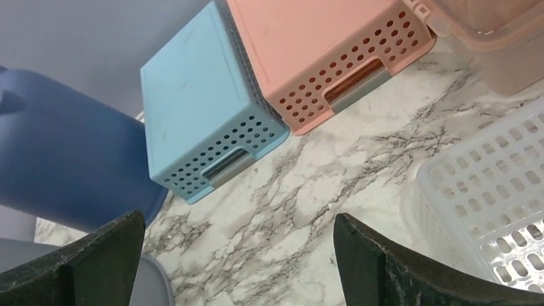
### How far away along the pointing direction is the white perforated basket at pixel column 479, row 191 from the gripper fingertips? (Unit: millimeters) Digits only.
71

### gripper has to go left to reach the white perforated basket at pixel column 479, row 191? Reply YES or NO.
NO.

